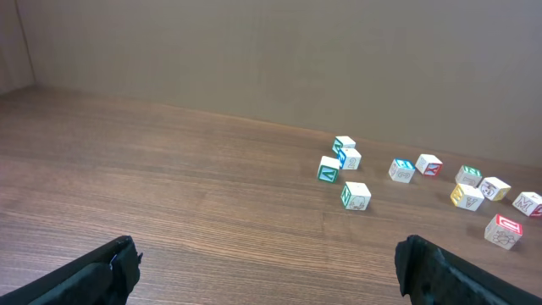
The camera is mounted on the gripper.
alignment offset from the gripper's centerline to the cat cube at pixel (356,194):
Right by 0.12 m; down by 0.15 m.
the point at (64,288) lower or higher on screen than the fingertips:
Lower.
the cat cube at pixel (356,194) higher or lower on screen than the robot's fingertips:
Higher.
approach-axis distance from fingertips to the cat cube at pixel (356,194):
0.25 m.
